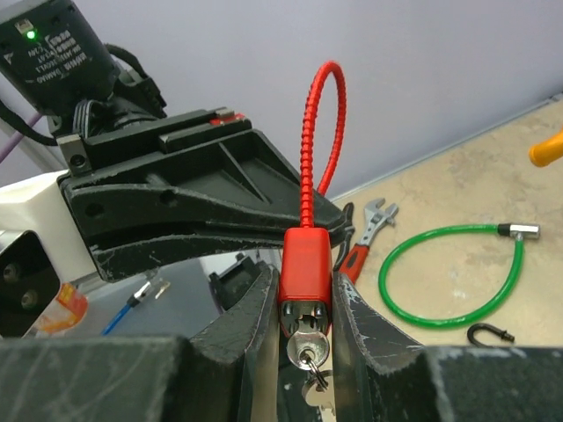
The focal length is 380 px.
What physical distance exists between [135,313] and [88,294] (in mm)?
195

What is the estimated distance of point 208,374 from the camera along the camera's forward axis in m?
0.032

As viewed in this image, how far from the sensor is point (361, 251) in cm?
66.7

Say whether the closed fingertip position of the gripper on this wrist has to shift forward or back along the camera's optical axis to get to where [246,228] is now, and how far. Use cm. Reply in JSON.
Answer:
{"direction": "forward", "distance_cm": 3.9}

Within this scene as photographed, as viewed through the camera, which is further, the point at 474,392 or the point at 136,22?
the point at 136,22

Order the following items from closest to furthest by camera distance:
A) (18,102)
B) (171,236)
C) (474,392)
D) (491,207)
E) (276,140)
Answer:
(474,392) → (171,236) → (18,102) → (491,207) → (276,140)

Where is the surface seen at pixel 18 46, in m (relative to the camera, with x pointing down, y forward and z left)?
(-0.085, 0.209, 0.136)

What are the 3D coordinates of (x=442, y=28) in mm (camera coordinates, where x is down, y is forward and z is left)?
(-350, 710, -308)

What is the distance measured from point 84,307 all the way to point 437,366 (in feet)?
3.187

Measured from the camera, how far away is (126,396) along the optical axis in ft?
0.101

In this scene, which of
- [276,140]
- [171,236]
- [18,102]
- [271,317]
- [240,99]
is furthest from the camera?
[276,140]

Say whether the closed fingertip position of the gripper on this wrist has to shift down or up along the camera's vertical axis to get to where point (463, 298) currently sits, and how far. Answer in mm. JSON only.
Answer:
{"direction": "down", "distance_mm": 100}

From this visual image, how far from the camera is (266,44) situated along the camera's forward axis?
68.7cm

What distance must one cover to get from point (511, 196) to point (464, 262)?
16.4 cm

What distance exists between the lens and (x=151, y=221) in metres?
0.187

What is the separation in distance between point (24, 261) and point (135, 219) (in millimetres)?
54

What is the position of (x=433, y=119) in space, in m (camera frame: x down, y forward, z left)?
(-0.202, 0.818, -0.334)

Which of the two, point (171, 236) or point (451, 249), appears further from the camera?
point (451, 249)

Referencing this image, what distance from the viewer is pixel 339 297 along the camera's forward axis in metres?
0.110

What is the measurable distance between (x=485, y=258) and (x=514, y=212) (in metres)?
0.108

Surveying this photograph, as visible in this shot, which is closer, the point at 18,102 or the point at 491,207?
the point at 18,102

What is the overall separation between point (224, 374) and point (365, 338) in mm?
56

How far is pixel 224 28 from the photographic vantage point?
0.664 m

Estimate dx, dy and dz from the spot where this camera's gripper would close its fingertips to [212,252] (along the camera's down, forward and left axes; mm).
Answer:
(-7, 50, 45)

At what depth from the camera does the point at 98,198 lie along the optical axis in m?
0.175

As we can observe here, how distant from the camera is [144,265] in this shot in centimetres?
20.0

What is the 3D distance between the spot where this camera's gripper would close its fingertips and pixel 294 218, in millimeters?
39
